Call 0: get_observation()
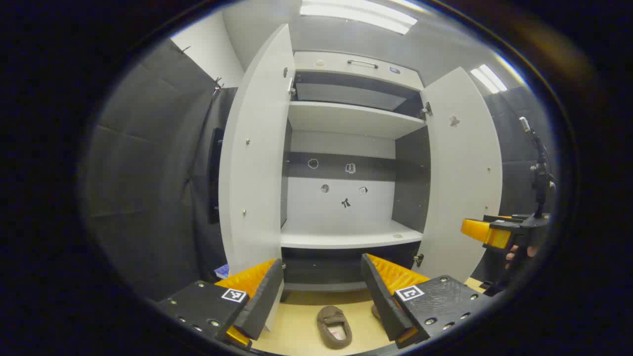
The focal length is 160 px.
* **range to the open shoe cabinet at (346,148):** 63 cm
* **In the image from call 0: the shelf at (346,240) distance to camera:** 41 cm
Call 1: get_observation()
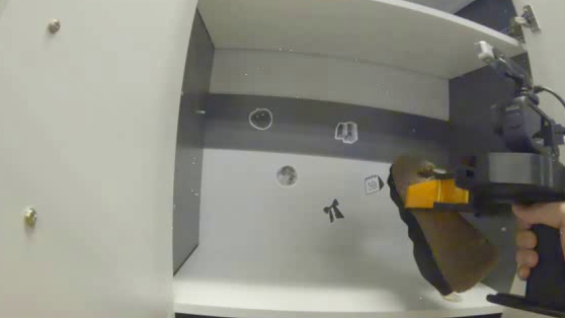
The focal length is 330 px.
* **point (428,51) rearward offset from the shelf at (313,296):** 12 cm
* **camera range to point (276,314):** 31 cm
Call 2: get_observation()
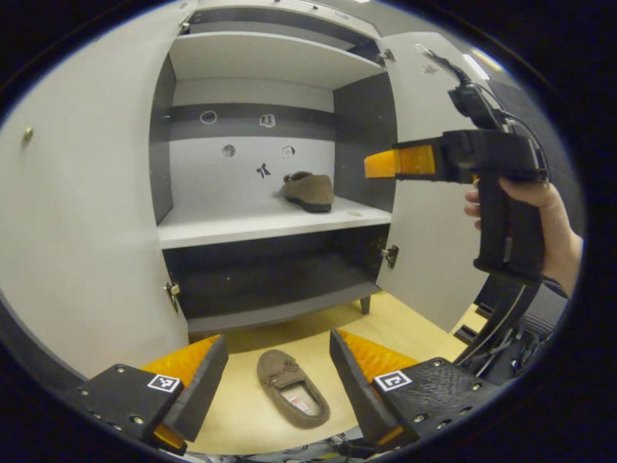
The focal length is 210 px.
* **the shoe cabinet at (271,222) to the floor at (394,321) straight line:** 44 cm
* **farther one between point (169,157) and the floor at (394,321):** the floor at (394,321)
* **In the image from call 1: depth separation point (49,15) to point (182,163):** 32 cm
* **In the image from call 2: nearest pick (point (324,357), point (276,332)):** point (324,357)
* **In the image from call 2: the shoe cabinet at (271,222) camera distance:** 34 cm
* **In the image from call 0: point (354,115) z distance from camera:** 46 cm
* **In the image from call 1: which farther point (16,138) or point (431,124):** point (431,124)
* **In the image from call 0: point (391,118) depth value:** 44 cm
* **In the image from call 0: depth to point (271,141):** 28 cm
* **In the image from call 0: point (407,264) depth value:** 45 cm
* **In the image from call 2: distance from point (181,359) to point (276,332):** 40 cm
